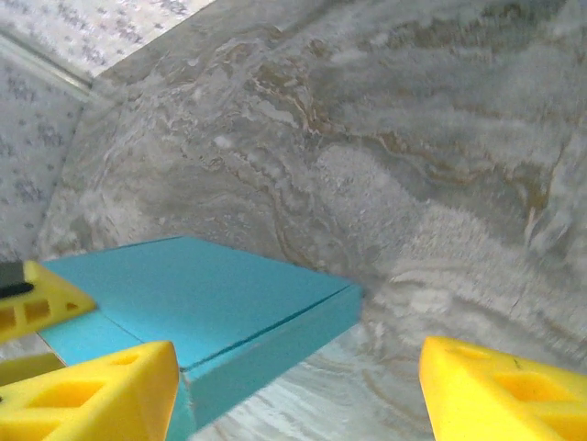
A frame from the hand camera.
The turquoise card paper box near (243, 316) lies roughly 0.09 m from the fingertips.
